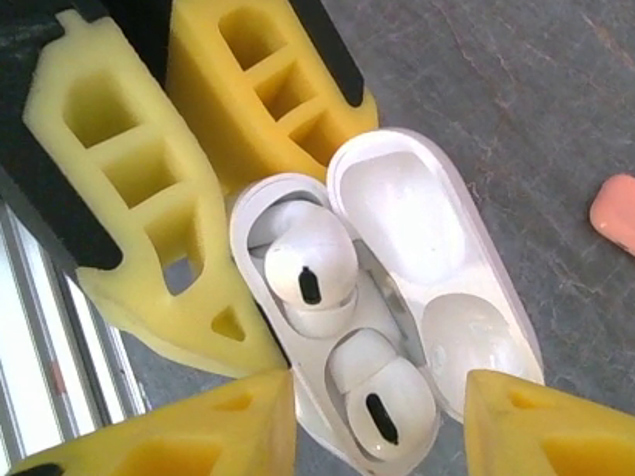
Would the gripper's fingertips need to travel more than 4 cm in a straight line to reach the charging case at (438,292)?
[a] Yes
[b] No
b
i want the pale earbud at (393,414) where the charging case at (438,292) is. how far left/right, up/down and forward/back in camera terms?
[a] 0.8 cm right, 2.3 cm up, 0.5 cm back
[b] 0.8 cm right, 2.3 cm down, 0.5 cm back
a
